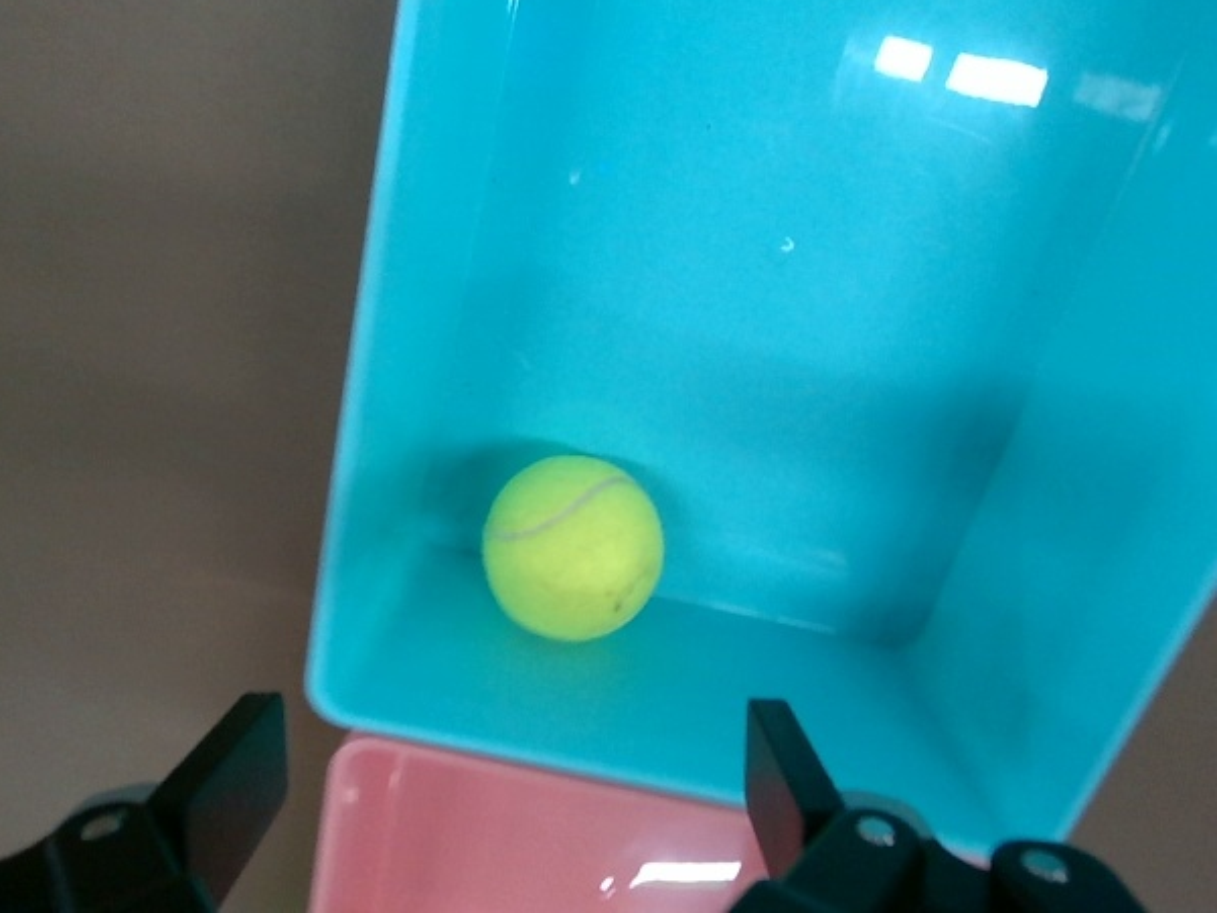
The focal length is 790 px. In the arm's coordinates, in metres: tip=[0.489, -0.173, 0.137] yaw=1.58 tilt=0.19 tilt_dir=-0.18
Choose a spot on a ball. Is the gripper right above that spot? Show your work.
Ball: pixel (570, 545)
Where the gripper would land: (550, 505)
Error right in the picture: about 0.006 m
Error up in the picture: about -0.013 m
Picture right, in the arm's axes = (cos(yaw), sin(yaw)) = (cos(1.58), sin(1.58)) = (-0.009, 1.000)
Picture up, in the arm's axes = (-sin(yaw), cos(yaw)) = (-1.000, -0.009)
Move = error right * picture right + error up * picture up = 0.006 * (-0.009, 1.000) + (-0.013) * (-1.000, -0.009) = (0.013, 0.006) m
New position = tip + move = (0.489, -0.173) + (0.013, 0.006) = (0.502, -0.167) m
Distance to move = sqrt(0.013^2 + 0.006^2) = 0.014 m
Lined up (within 0.02 m)? 0.014 < 0.02, so yes
